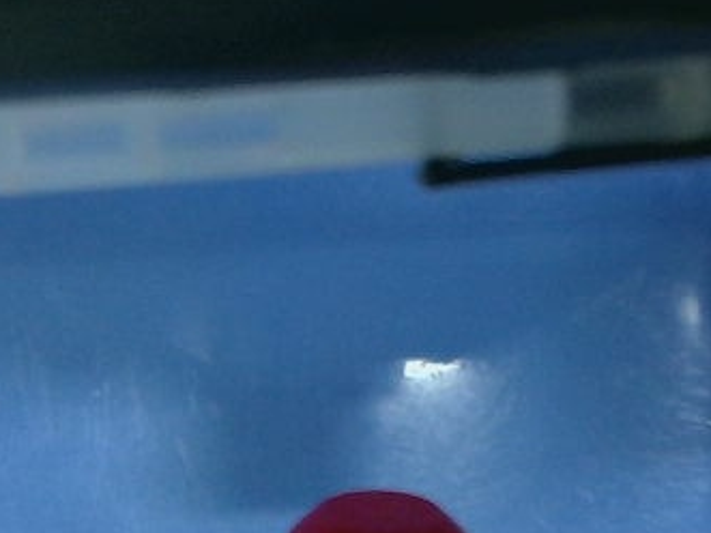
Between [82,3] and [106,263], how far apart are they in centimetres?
18.1

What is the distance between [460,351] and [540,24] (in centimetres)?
18.5

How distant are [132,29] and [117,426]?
193mm

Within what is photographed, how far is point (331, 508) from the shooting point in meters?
0.153

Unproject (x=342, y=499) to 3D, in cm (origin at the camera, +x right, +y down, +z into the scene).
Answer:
(-0.2, 3.7, 15.7)

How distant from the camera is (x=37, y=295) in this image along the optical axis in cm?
23.7

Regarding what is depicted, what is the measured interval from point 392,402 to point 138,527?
71 millimetres

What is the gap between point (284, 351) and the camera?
243 mm

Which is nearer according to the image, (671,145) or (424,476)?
(671,145)

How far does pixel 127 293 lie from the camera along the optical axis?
0.238 meters

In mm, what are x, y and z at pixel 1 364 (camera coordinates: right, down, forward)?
(-86, 24, 239)

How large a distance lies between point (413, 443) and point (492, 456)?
0.066 ft

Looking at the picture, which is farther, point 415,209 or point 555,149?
point 415,209

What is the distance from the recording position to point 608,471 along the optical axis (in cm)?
25.1

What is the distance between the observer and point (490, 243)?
242 mm

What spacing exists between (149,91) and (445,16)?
20 mm

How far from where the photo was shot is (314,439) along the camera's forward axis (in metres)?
0.246

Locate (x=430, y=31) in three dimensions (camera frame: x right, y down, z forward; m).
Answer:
(0.005, -0.015, 0.064)

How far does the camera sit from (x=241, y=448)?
0.804ft

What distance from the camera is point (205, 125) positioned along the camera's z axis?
0.070 m

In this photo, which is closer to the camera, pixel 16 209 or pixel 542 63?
pixel 542 63
